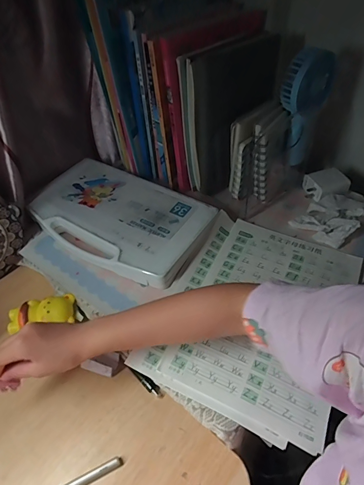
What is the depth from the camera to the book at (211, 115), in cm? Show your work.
Opposite edges: (211, 45), (223, 190)
Real size across the line of sight ≈ 22.3 cm
Size in the image = √((223 - 211)² + (190 - 45)²) = 145 px
Focal length ≈ 340 px
Distance from the camera = focal length × real size / size in the image = 340 × 22.3 / 145 = 52.3 cm
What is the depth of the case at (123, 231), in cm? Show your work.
Opposite edges: (42, 190), (193, 254)
Real size across the line of sight ≈ 25.7 cm
Size in the image = √((193 - 42)² + (254 - 190)²) = 164 px
Distance from the camera = focal length × real size / size in the image = 340 × 25.7 / 164 = 53.3 cm
